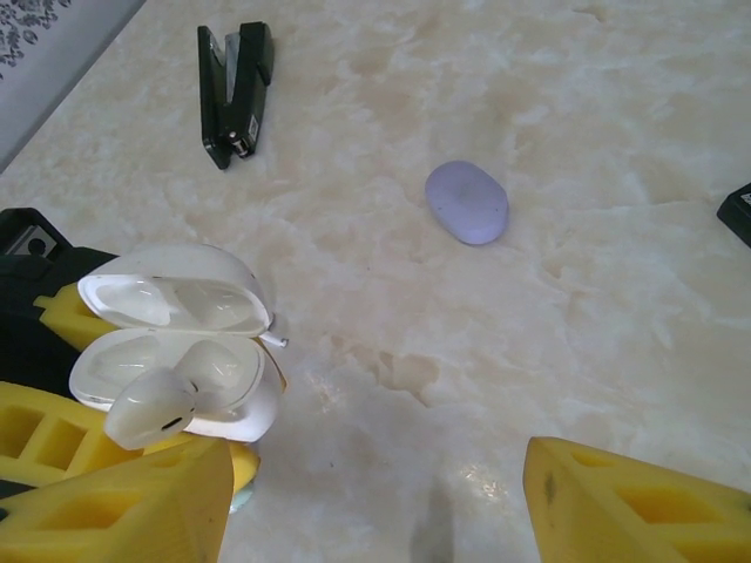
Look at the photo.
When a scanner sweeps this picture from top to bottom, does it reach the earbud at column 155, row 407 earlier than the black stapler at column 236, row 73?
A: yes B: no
B: no
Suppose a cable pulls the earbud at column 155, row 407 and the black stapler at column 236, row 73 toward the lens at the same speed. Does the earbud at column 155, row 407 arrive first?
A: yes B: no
A: yes
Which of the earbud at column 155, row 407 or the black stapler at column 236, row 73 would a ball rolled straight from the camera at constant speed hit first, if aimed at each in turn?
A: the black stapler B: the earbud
B: the earbud
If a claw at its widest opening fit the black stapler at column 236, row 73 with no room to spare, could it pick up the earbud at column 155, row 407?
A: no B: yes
B: yes
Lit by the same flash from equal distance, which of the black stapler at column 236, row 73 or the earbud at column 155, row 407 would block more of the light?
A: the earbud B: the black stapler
B: the black stapler
